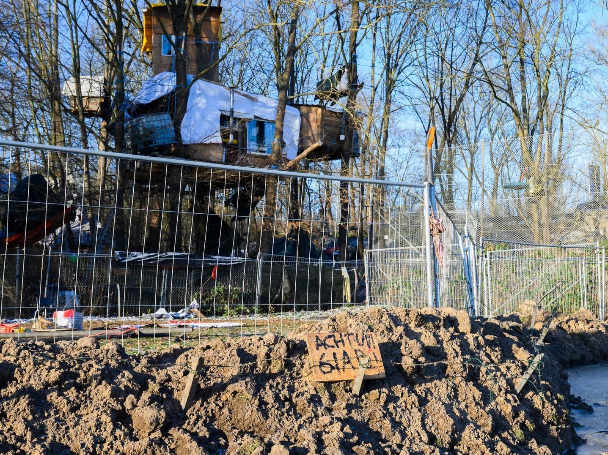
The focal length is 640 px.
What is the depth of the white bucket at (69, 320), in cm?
786.3
